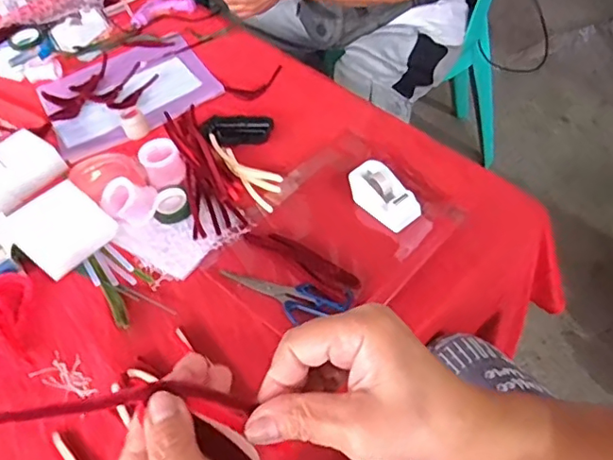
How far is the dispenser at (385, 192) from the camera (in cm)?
75.8
